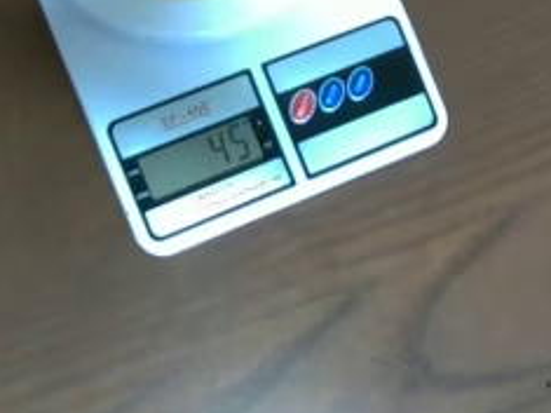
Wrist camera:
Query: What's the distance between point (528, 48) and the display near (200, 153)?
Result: Somewhere around 17.4cm.
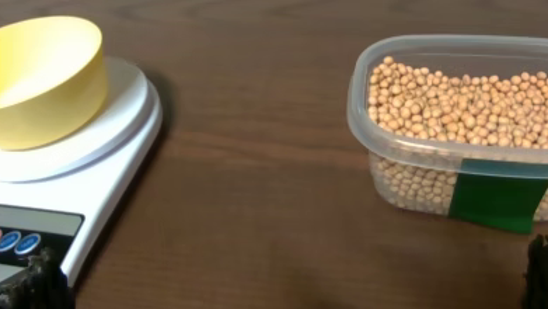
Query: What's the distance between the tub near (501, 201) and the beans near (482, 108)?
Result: Somewhere around 5.7cm.
